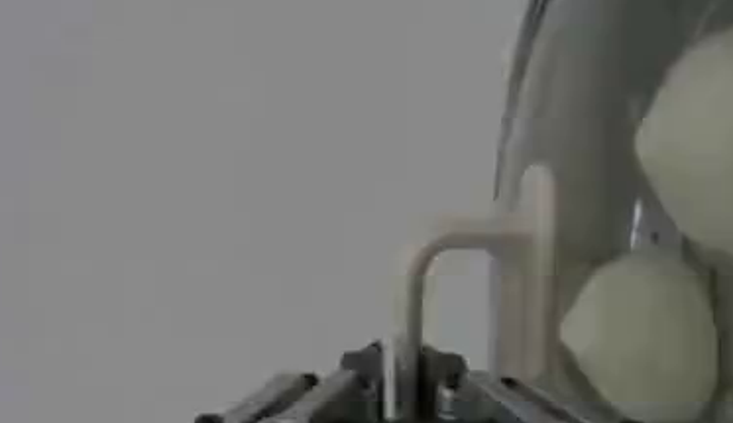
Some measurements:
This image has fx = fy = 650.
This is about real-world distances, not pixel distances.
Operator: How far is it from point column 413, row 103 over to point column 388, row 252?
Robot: around 11.4cm
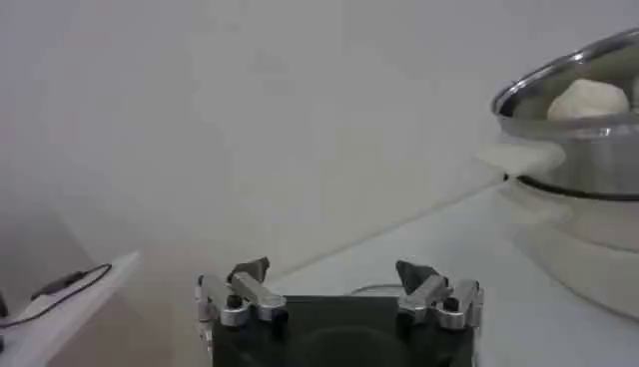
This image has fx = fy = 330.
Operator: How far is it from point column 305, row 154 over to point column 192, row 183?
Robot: around 23.2cm
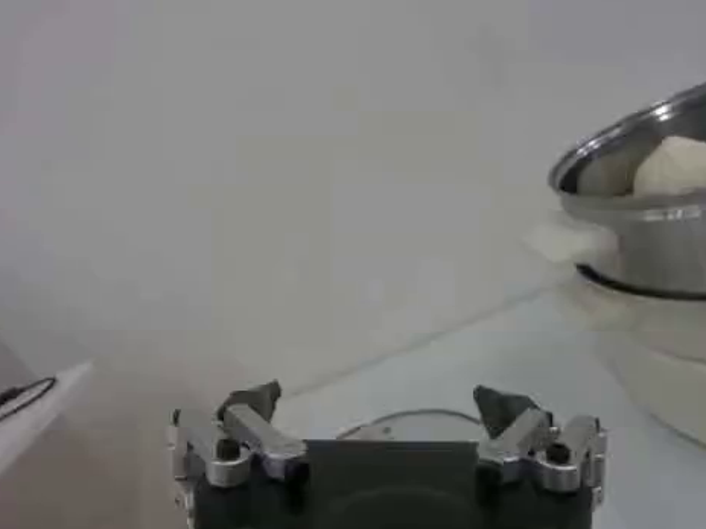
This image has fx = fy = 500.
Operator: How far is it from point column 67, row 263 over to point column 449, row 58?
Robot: around 59.7cm
